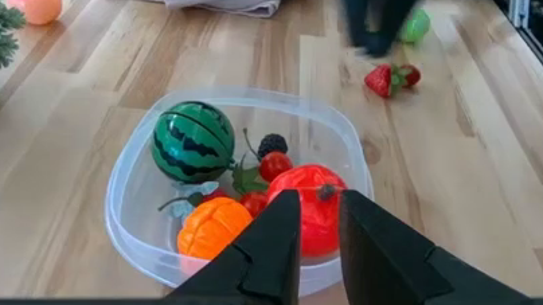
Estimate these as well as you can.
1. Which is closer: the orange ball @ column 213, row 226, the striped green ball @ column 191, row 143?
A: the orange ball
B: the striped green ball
A
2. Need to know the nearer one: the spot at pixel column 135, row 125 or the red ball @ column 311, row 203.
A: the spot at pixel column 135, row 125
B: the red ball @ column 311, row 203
B
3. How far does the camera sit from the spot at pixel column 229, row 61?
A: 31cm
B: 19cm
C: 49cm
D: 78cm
C
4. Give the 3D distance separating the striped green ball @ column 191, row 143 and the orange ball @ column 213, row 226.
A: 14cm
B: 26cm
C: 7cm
C
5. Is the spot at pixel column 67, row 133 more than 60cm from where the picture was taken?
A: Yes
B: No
B
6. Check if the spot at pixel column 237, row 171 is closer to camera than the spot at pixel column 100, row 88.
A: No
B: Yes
B
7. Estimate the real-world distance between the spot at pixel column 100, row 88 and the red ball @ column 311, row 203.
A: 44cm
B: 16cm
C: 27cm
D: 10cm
C
